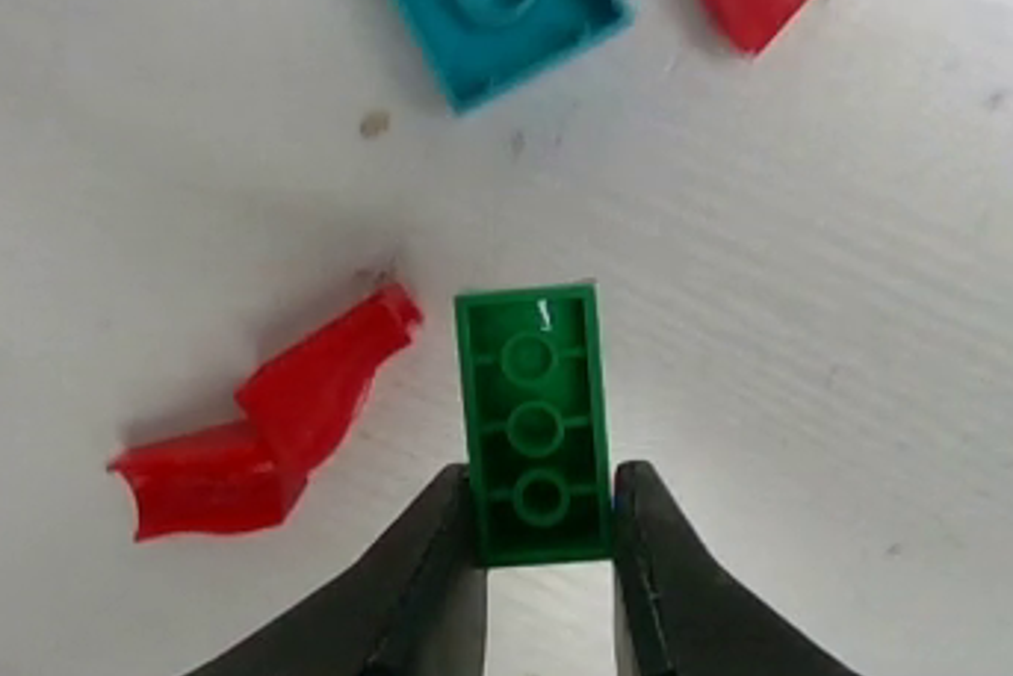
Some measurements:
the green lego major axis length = 3 cm
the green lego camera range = 13 cm
